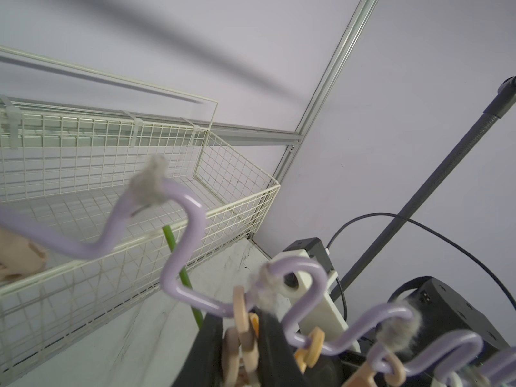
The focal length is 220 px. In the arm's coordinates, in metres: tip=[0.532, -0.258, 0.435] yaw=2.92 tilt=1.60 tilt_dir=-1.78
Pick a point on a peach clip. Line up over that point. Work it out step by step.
Peach clip: at (243, 337)
Going straight down, the gripper lands at: (242, 313)
Offset right in the image: about -0.004 m
Offset up in the image: about -0.016 m
Image right, in the arm's axes = (cos(yaw), sin(yaw)) = (cos(2.92), sin(2.92)) = (-0.976, 0.220)
Image up, in the arm's axes = (-sin(yaw), cos(yaw)) = (-0.220, -0.976)
Move = offset right * image right + offset up * image up = -0.004 * (-0.976, 0.220) + (-0.016) * (-0.220, -0.976) = (0.007, 0.015) m
Goal = tip + move = (0.532, -0.258) + (0.007, 0.015) = (0.539, -0.243) m
Length of the move = sqrt(0.007^2 + 0.015^2) = 0.017 m
Already lined up (within 0.02 m)? 0.017 < 0.02, so yes
